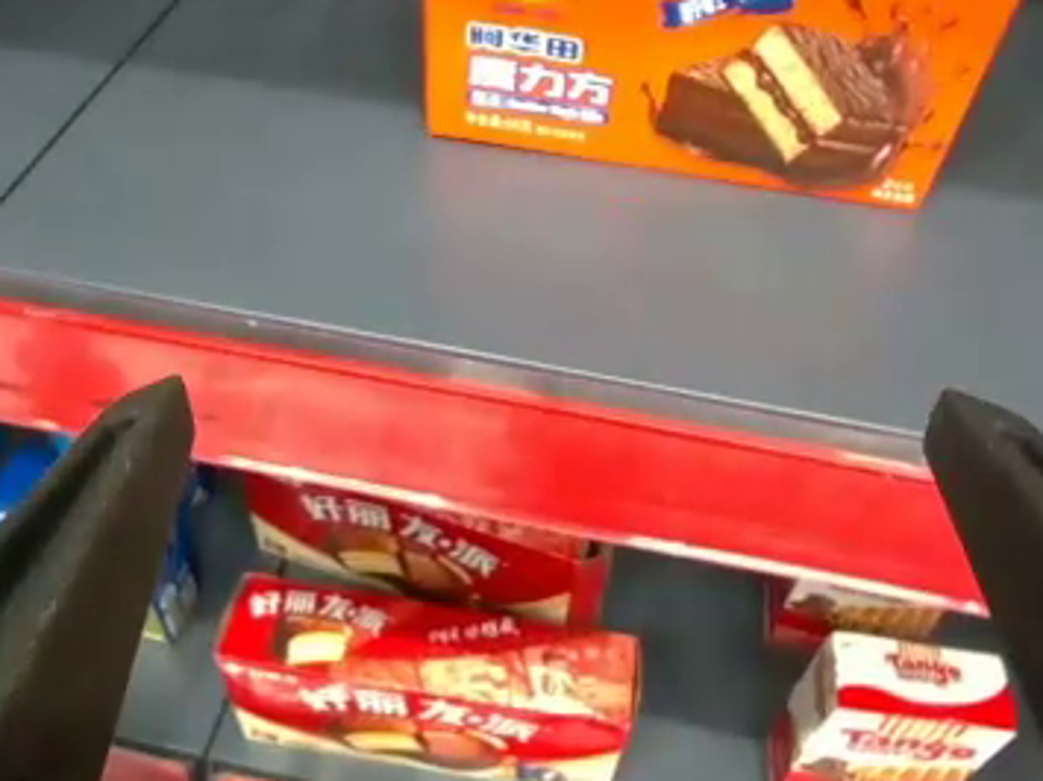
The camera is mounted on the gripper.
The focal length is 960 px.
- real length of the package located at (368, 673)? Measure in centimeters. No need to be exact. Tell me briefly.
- The span of the package located at (368, 673) along its longest direction is 24 centimeters.
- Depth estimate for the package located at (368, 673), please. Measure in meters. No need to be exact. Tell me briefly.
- Relative to the camera, the package located at (368, 673) sits at a depth of 0.55 meters.
